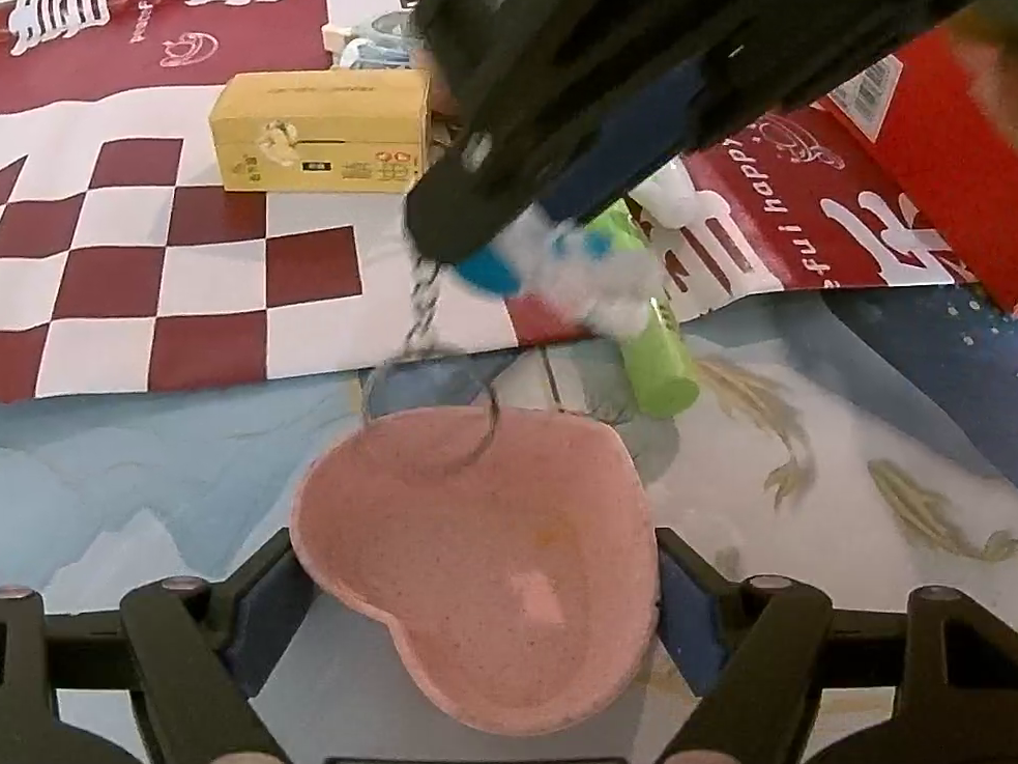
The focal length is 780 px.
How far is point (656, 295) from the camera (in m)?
0.160
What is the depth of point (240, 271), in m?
0.226
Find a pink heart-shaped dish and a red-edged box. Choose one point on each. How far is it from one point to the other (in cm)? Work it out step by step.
Pink heart-shaped dish: pixel (510, 572), depth ≈ 14.3 cm
Red-edged box: pixel (1010, 217), depth ≈ 21.2 cm
Offset in the image plane ≈ 19.3 cm
Depth offset = 21.2 − 14.3 = 6.9 cm
Total distance = √(offset in the image plane² + depth offset²) = √(19.3² + 6.9²) = 20.5 cm
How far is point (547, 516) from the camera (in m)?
0.150
